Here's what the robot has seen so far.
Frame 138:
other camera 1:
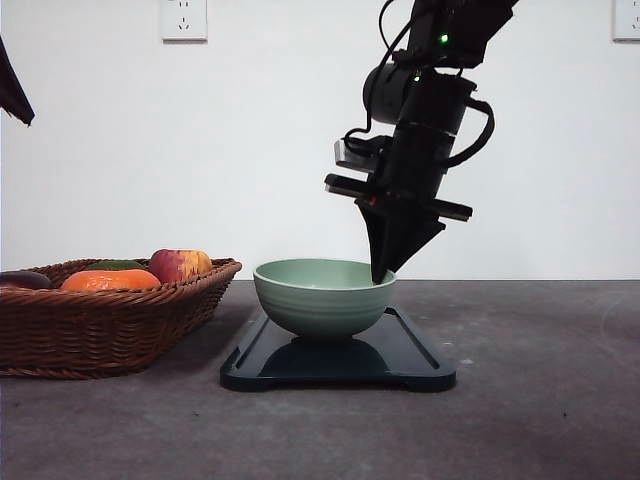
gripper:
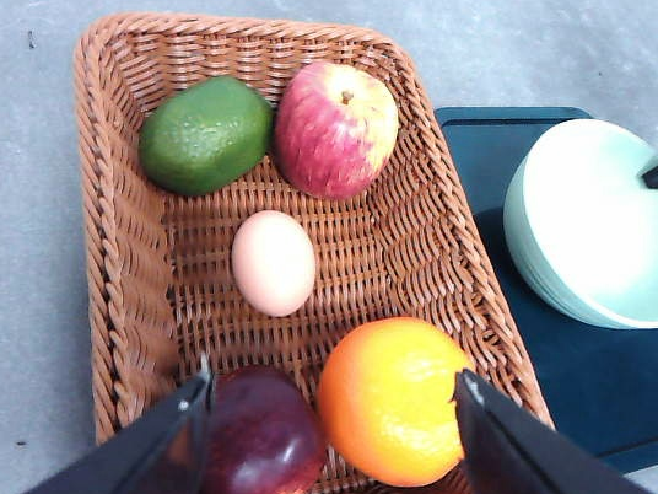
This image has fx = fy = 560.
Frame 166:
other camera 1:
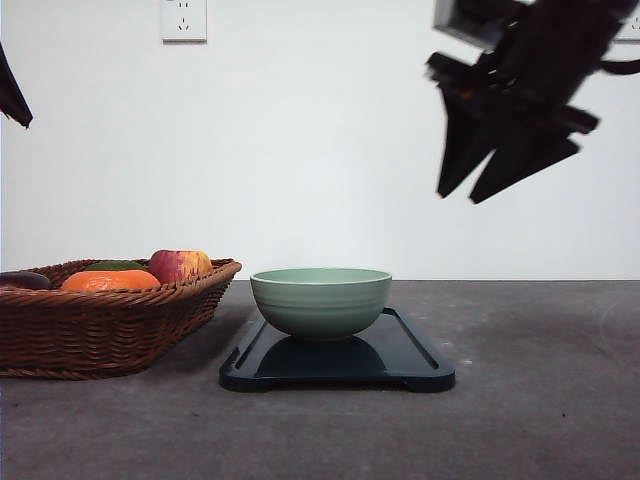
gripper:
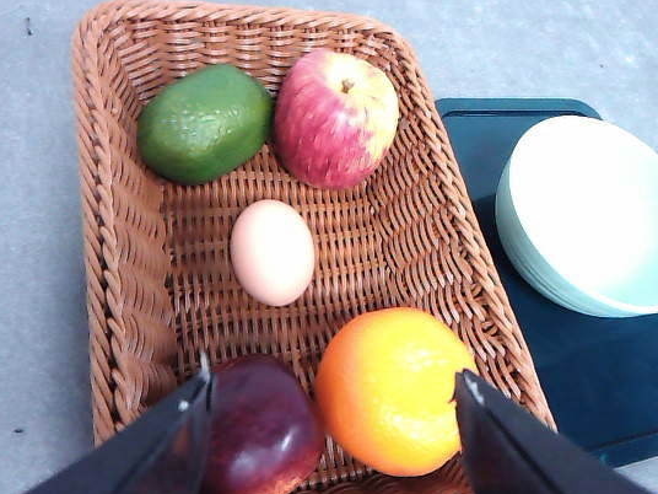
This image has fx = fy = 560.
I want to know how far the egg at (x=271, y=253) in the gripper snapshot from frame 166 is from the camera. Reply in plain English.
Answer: From where the picture was taken, the egg at (x=271, y=253) in the gripper snapshot from frame 166 is about 28.1 cm away.
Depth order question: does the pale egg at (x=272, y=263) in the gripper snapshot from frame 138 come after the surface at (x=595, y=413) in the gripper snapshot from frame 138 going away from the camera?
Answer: No
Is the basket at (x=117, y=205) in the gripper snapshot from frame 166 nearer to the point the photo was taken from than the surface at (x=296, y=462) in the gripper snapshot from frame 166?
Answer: No
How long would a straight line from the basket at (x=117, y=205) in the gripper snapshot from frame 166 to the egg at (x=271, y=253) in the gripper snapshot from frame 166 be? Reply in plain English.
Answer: The vector from the basket at (x=117, y=205) in the gripper snapshot from frame 166 to the egg at (x=271, y=253) in the gripper snapshot from frame 166 has a length of 7.5 cm.
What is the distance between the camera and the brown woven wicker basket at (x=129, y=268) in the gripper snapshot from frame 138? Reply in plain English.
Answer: The brown woven wicker basket at (x=129, y=268) in the gripper snapshot from frame 138 has a depth from the camera of 25.8 cm.
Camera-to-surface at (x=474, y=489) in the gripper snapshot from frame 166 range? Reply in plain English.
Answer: The distance from the camera to the surface at (x=474, y=489) in the gripper snapshot from frame 166 comes out to 11.2 cm.
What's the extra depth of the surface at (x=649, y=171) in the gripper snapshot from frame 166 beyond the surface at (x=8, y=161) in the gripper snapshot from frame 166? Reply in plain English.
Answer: The offset in depth of the surface at (x=649, y=171) in the gripper snapshot from frame 166 relative to the surface at (x=8, y=161) in the gripper snapshot from frame 166 is 6.6 cm.
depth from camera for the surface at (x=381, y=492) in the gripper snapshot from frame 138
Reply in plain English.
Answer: In camera coordinates, the surface at (x=381, y=492) in the gripper snapshot from frame 138 has a depth of 27.7 cm.
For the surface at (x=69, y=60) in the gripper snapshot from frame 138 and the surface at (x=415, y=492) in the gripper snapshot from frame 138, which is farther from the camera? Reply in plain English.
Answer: Between the surface at (x=69, y=60) in the gripper snapshot from frame 138 and the surface at (x=415, y=492) in the gripper snapshot from frame 138, the more distant from the lens is the surface at (x=69, y=60) in the gripper snapshot from frame 138.
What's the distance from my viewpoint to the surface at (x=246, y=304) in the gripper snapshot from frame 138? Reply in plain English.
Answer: The photo places the surface at (x=246, y=304) in the gripper snapshot from frame 138 at a depth of 31.0 cm.
